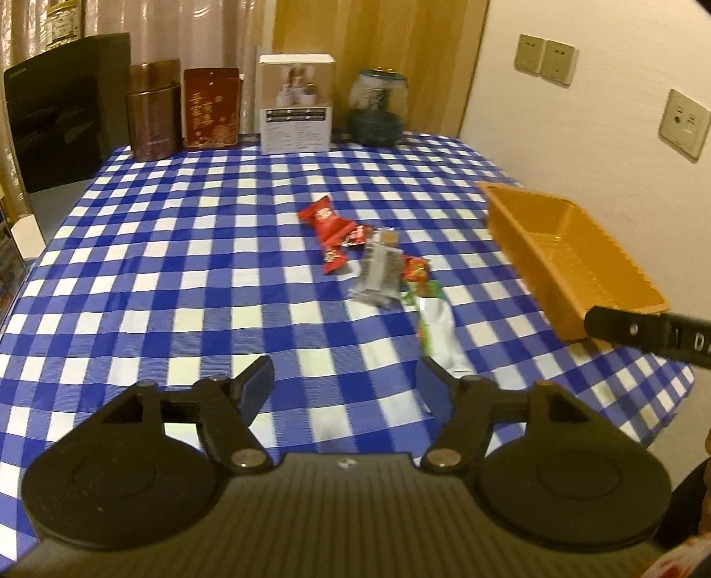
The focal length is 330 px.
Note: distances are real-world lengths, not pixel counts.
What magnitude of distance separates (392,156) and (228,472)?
2.156 feet

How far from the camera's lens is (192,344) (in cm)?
25.7

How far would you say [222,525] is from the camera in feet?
0.134

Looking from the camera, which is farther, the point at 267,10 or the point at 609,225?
the point at 267,10

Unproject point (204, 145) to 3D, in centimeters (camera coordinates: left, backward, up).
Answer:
(28.9, -55.2, 27.5)

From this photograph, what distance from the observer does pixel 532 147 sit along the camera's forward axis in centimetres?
58.9

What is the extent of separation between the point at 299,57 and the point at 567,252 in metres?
0.569

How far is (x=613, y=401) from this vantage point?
0.254 m

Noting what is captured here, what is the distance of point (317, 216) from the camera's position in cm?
39.1

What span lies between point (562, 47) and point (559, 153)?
0.227m

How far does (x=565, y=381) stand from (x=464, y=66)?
764 mm

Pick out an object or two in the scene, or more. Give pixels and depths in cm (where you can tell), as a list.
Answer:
- orange tray (530, 222): 47.2 cm
- white box (295, 104): 52.3 cm
- orange-red packet (416, 269): 34.6 cm
- dark glass jar (378, 110)
- silver wrapper (438, 338): 27.1 cm
- red box (210, 108): 50.6 cm

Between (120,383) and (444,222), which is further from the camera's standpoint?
(444,222)

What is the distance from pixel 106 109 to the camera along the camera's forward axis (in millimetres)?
556

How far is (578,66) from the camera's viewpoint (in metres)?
0.412

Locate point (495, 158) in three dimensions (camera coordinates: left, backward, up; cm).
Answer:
(-33.8, -70.6, 30.9)

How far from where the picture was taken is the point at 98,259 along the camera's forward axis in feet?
1.005

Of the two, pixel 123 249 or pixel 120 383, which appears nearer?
pixel 120 383
